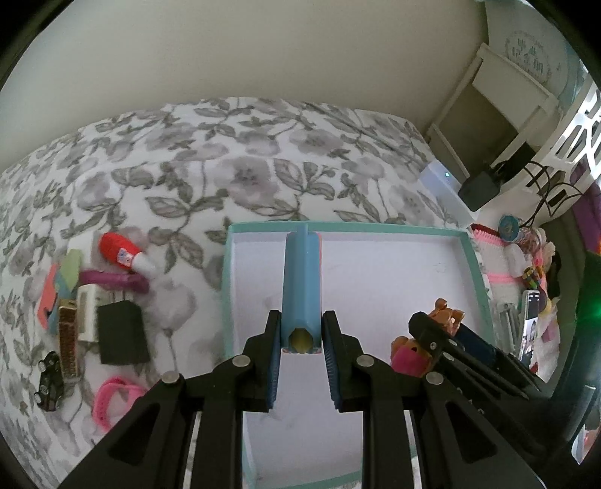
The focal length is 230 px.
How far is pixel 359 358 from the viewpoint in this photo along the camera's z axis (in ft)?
0.27

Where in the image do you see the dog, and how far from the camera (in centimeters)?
(445, 312), 15.4 centimeters

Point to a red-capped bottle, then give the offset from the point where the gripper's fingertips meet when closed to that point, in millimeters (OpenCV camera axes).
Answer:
[120, 254], offset (-167, -39, 38)

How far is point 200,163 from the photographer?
0.23 m

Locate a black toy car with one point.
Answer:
(51, 380)

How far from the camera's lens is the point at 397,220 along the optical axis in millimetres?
269

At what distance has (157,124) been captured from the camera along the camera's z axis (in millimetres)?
264

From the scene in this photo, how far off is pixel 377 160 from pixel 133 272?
340mm

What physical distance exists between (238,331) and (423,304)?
193 millimetres

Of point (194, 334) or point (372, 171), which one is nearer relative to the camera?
point (194, 334)

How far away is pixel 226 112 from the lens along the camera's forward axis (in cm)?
29.4

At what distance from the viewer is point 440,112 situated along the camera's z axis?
1.298ft

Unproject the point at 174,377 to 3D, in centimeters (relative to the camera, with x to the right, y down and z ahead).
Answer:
(-4.4, 4.2, 6.6)

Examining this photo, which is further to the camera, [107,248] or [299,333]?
[107,248]

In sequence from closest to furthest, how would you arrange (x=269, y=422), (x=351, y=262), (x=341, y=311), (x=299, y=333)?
(x=299, y=333) < (x=269, y=422) < (x=341, y=311) < (x=351, y=262)

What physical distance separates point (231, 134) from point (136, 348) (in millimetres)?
278

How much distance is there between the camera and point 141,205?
21.0 centimetres

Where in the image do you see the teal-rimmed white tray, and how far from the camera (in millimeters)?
(346, 228), 218 millimeters

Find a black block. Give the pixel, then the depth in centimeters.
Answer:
[120,333], 13.7 centimeters

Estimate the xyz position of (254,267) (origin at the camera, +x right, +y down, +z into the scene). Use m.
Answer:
(-0.041, 0.008, 0.207)

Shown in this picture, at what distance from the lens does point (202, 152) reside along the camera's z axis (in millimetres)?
252

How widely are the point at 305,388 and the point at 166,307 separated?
14.0cm

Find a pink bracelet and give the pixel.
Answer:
[106, 398]
